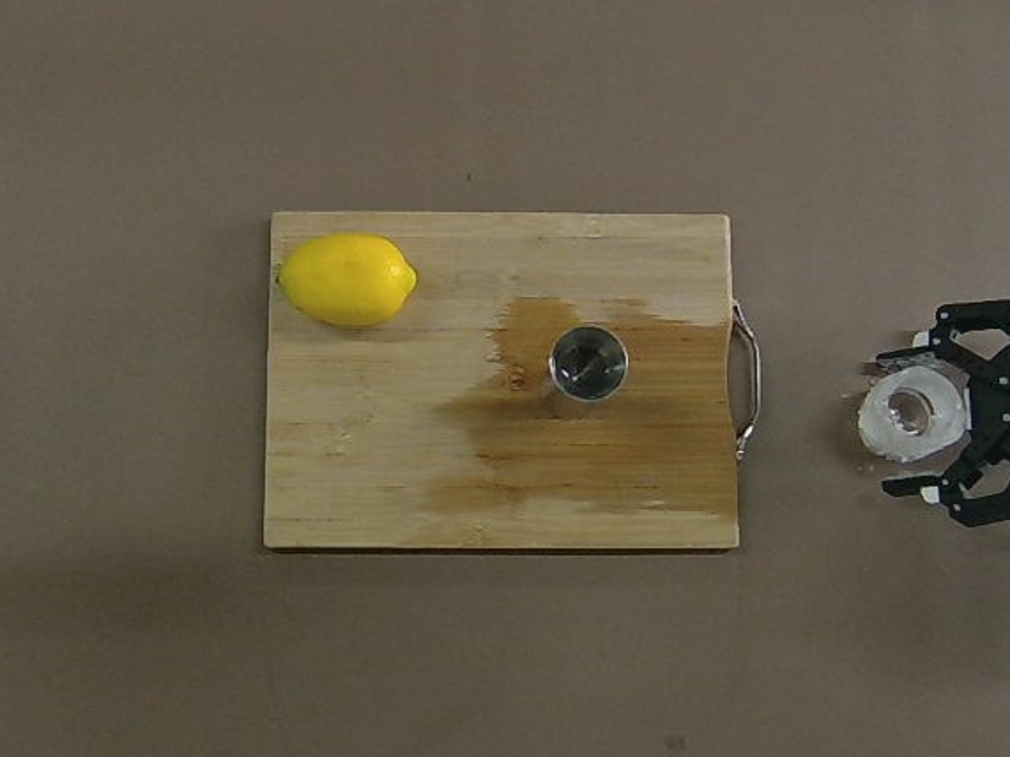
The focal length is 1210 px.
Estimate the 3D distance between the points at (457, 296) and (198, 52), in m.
0.276
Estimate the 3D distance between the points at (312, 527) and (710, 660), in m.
0.296
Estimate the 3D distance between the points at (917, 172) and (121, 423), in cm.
61.7
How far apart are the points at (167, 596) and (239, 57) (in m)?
0.407
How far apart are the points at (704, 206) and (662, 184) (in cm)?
3.5
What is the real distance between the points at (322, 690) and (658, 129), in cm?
48.2
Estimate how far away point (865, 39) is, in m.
0.925
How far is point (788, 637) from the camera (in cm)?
85.8
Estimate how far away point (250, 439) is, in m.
0.879
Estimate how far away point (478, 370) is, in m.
0.866
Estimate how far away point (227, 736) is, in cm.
84.8
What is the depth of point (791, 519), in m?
0.873
